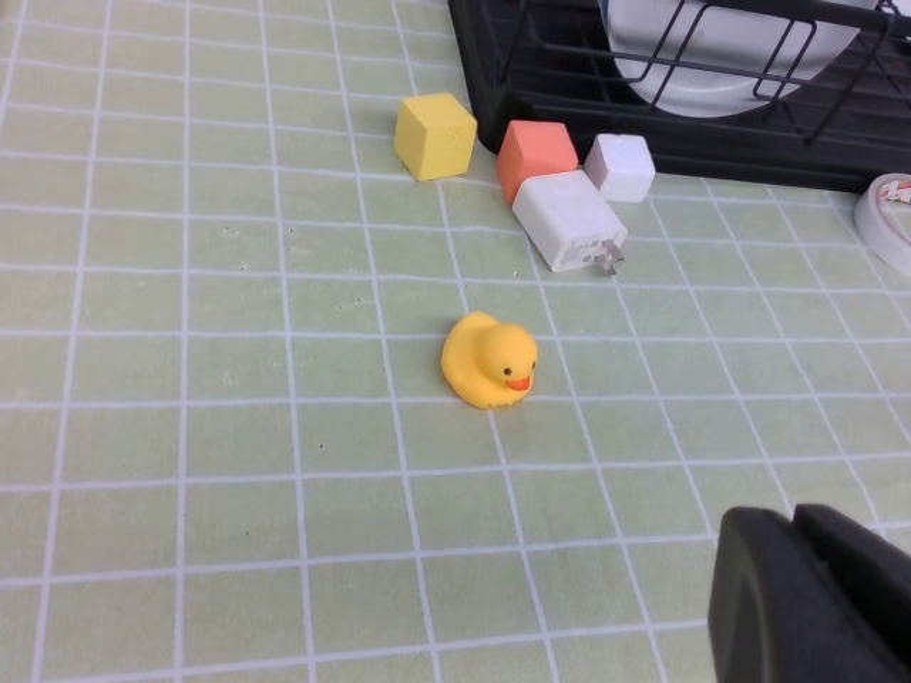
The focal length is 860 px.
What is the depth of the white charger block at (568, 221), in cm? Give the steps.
Actual span ≈ 6.4 cm
Edges: (535, 176), (599, 263)
Span in the image = √((599 − 535)² + (263 − 176)²) = 108 px
Distance = focal length × actual span / span in the image = 860 × 6.4 / 108 = 51.0 cm
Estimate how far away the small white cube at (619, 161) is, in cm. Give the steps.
Actual span ≈ 4.2 cm
Edges: (619, 135), (619, 201)
Span in the image = 201 − 135 = 66 px
Distance = focal length × actual span / span in the image = 860 × 4.2 / 66 = 54.7 cm
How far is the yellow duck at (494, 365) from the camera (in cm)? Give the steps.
Actual span ≈ 4.9 cm
Edges: (443, 347), (533, 379)
Span in the image = √((533 − 443)² + (379 − 347)²) = 96 px
Distance = focal length × actual span / span in the image = 860 × 4.9 / 96 = 43.9 cm
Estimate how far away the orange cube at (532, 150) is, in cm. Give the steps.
Actual span ≈ 4.8 cm
Edges: (497, 170), (567, 132)
Span in the image = √((567 − 497)² + (170 − 132)²) = 80 px
Distance = focal length × actual span / span in the image = 860 × 4.8 / 80 = 51.6 cm
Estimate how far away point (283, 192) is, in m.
0.488
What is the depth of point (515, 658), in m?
0.350
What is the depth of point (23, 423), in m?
0.364
